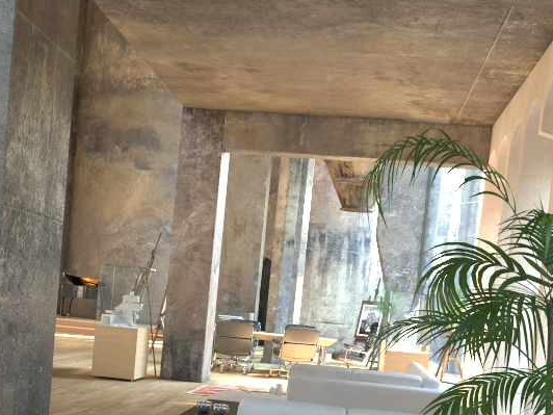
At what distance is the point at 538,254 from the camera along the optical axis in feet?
10.3

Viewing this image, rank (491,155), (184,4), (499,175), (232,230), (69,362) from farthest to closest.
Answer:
(232,230) > (69,362) > (491,155) > (184,4) > (499,175)

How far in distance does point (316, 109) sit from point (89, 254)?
16.0 m

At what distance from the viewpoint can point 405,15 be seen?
8.65 m

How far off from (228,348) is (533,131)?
22.5ft

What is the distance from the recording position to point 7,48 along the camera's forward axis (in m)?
5.51

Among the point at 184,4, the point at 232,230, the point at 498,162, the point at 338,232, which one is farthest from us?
the point at 338,232

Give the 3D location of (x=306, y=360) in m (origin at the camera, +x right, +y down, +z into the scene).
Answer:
(0.50, 2.53, 15.13)

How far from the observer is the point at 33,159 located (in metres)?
5.90

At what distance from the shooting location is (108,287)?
39.1 m

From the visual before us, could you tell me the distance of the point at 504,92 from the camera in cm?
1103

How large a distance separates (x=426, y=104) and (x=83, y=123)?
1822 centimetres

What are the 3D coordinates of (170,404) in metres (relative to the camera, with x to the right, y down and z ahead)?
(-1.16, 2.15, 9.89)

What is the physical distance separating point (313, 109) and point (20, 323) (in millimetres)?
7603

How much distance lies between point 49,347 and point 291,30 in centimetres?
440

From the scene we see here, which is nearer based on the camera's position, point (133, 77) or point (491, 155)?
point (491, 155)

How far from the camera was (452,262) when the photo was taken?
3.50 m

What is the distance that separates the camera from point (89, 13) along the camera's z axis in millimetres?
28923

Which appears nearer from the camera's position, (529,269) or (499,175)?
(499,175)

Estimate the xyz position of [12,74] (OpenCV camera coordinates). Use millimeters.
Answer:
(-1546, -767, 5517)

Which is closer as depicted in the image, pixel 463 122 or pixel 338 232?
pixel 463 122

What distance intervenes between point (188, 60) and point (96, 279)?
17253 millimetres

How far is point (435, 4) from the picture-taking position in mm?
8322
